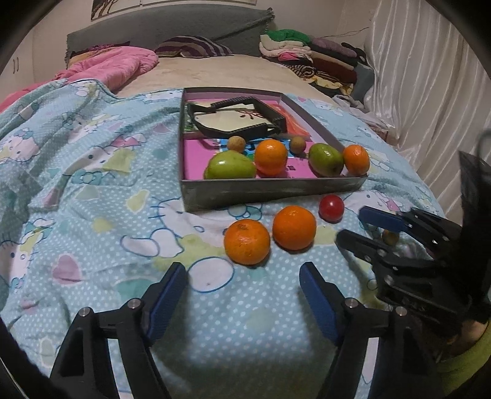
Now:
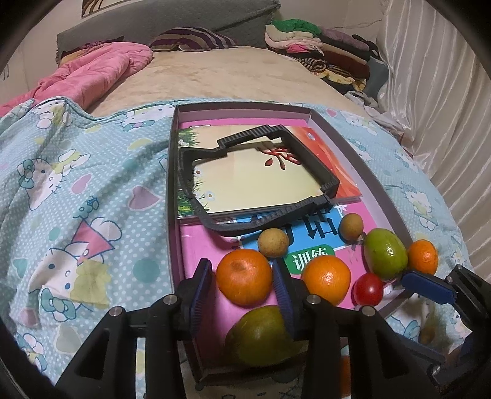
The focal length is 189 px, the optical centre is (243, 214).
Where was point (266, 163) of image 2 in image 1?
[241, 116]
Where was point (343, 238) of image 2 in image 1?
[293, 153]
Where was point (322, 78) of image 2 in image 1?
[310, 83]
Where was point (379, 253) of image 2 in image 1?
[316, 153]
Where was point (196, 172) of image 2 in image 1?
[196, 117]
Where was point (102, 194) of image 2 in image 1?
[135, 124]
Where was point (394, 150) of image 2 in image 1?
[357, 126]
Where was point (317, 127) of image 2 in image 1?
[284, 104]
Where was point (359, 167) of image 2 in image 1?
[311, 122]
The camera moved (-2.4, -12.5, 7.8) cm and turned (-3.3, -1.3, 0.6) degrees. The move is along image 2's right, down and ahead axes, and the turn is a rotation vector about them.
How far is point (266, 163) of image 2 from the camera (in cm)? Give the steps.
Same point in image 1: (241, 116)
Lens distortion: too large to triangulate
Depth ≈ 19.8 cm
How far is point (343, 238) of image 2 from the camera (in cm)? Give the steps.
Same point in image 1: (293, 153)
Lens distortion: too large to triangulate
Depth ≈ 16.4 cm
